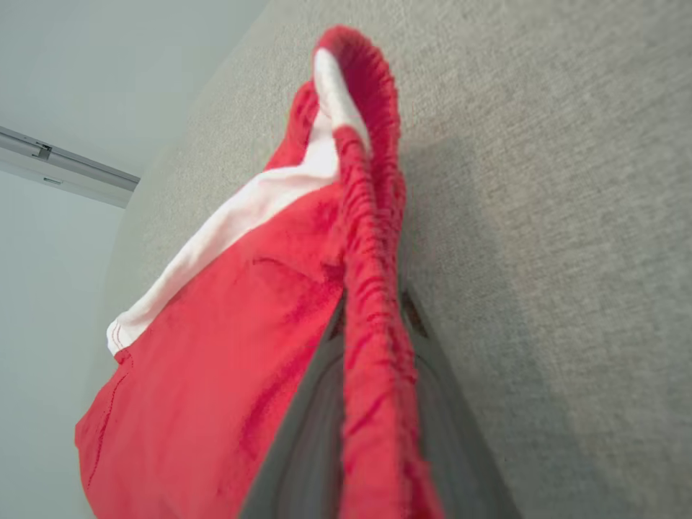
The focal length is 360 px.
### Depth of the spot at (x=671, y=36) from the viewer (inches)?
3.2 in.

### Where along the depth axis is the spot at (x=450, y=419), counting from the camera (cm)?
6.1 cm.

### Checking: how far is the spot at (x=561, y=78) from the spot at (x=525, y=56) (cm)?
1.6 cm.

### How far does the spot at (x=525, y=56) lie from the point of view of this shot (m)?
0.109 m.

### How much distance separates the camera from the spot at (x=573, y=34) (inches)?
3.9 in.

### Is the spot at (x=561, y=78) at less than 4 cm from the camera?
No.

